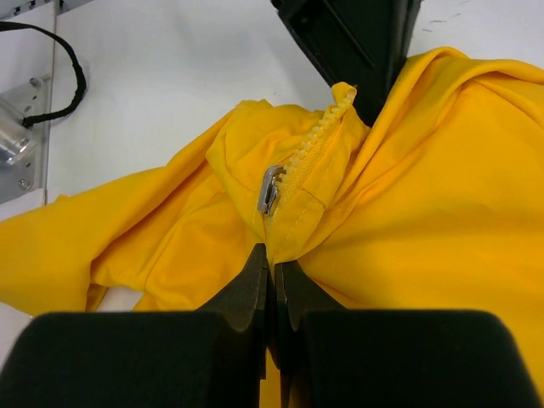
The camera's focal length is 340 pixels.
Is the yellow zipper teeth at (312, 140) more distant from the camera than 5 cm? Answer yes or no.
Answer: yes
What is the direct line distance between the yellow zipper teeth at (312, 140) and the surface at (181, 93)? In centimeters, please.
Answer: about 31.7 cm
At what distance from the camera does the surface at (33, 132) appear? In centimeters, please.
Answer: about 41.4 cm
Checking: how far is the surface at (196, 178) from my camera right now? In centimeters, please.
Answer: about 28.5 cm
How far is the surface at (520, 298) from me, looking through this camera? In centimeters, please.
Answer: about 15.9 cm
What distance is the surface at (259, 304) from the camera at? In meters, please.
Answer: about 0.086 m
